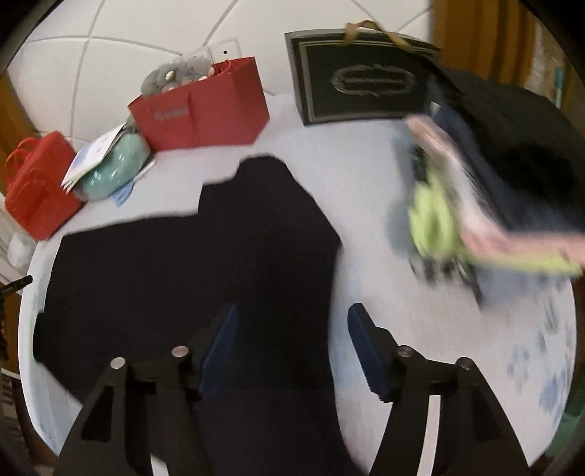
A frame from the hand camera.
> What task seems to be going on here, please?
A gripper seems to be handling or folding a black garment.
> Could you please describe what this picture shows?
A black garment lies spread on a white surface in front of two black gripper fingers, with red bags, a dark bag or box and a pile of fabrics around it.
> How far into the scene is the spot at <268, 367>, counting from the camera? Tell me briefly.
The camera is 7.9 inches from the spot at <268, 367>.
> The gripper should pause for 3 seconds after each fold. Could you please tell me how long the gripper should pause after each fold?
3 seconds
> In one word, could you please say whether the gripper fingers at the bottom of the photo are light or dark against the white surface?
Dark
